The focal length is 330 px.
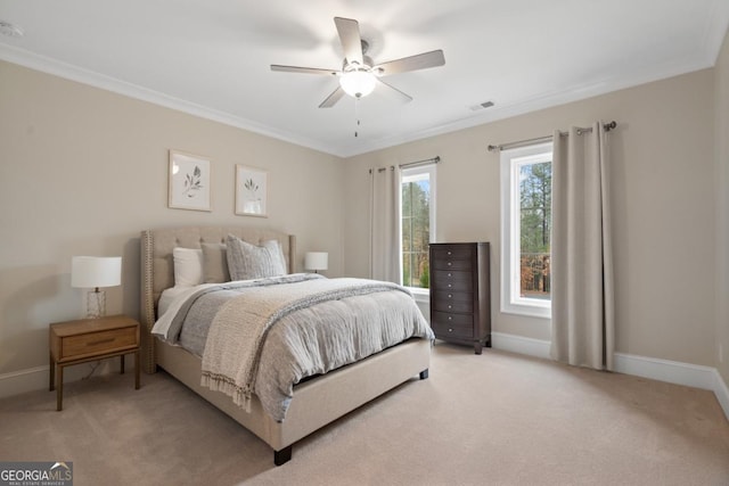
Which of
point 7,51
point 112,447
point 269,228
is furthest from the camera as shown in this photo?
point 269,228

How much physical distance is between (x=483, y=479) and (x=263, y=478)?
111 centimetres

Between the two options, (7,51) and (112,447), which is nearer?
(112,447)

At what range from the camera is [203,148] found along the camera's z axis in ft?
12.5

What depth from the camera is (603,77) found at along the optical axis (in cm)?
307

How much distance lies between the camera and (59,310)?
9.37 ft

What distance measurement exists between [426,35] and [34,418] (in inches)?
150

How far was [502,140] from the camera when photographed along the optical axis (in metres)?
3.83

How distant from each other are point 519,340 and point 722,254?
6.02ft

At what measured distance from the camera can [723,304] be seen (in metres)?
2.40

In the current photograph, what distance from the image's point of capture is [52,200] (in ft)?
9.27

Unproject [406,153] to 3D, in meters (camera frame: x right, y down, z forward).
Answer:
(0.59, -1.27, 4.70)

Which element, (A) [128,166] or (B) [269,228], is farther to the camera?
(B) [269,228]

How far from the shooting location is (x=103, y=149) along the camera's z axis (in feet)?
10.1

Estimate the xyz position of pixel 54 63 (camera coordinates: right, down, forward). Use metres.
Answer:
(-2.59, -1.50, 2.79)

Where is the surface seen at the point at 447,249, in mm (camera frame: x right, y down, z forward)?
(944, 78, 3820)

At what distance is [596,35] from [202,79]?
3281mm

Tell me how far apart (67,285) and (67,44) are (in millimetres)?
1940

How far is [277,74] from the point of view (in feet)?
9.92

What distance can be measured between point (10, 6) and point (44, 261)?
1835 mm

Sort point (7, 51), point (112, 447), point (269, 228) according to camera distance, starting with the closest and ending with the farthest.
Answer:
1. point (112, 447)
2. point (7, 51)
3. point (269, 228)

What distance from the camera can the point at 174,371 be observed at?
281cm
